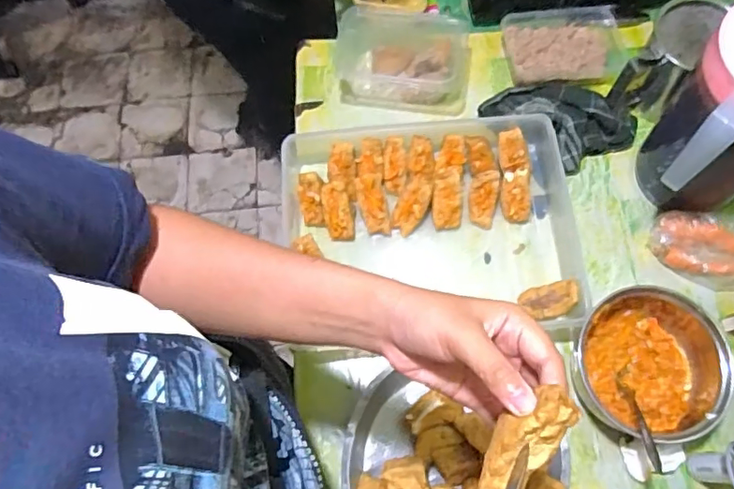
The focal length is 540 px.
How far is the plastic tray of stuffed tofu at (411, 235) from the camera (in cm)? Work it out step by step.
Edge pixels: (283, 233), (579, 235)
Physical size ≈ 38.1 cm
Size in pixels = √((579 - 283)² + (235 - 233)²) = 296 px
Distance from the camera = focal length × physical size / size in pixels = 540 × 38.1 / 296 = 69.5 cm
